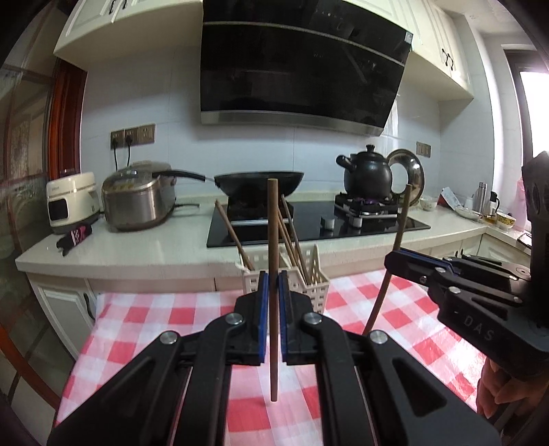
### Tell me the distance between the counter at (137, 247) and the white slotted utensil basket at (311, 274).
17.8 inches.

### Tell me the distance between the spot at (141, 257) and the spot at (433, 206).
51.5 inches.

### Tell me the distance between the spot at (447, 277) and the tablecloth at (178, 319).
17.8 inches.

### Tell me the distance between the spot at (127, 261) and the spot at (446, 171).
74.8 inches.

